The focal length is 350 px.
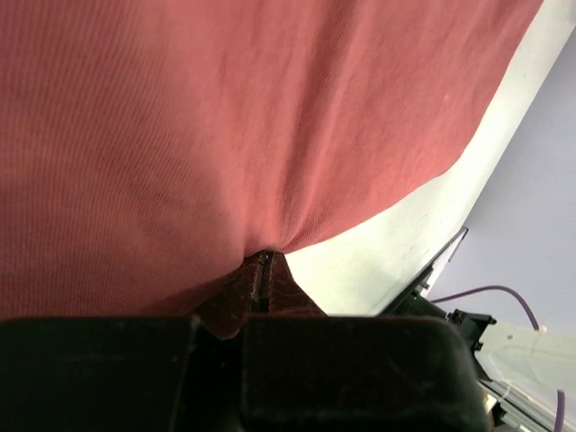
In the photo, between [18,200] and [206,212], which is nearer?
[18,200]

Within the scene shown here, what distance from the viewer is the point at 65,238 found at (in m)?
0.076

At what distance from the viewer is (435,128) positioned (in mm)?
195

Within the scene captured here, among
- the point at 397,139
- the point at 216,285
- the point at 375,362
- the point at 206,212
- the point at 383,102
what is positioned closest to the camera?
the point at 375,362

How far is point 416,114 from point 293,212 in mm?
83

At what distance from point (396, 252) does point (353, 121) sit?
25.4 centimetres

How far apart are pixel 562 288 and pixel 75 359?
0.846 meters

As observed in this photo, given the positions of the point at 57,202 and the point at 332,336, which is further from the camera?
the point at 57,202

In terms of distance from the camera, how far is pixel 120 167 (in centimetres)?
7.5

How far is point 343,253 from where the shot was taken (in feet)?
0.795

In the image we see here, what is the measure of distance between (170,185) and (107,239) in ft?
0.063

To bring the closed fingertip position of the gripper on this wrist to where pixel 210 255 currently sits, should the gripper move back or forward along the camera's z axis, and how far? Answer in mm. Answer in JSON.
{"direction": "back", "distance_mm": 36}

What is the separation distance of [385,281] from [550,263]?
1.536 ft

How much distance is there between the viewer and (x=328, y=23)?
0.335 feet

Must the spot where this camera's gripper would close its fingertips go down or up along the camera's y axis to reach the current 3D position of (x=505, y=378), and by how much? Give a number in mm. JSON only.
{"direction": "down", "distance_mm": 185}

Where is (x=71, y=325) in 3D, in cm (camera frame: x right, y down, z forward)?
(-2.0, 1.0, 3.4)

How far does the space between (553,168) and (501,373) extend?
1.251ft

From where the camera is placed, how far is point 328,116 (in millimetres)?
123

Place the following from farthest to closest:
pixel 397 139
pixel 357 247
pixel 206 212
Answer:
pixel 357 247 → pixel 397 139 → pixel 206 212

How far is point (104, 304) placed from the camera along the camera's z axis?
9.4 centimetres

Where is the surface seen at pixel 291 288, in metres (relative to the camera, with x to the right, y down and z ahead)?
(0.003, 0.019, 0.100)

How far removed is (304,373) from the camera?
3.1 cm

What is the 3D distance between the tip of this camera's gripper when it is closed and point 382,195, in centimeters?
7.8

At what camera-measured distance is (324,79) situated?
113 millimetres

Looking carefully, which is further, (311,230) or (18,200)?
(311,230)

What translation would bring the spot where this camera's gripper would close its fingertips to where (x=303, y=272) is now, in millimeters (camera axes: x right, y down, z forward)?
(19, 14, 58)

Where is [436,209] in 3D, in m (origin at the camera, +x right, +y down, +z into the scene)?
(0.181, -0.012, 0.412)
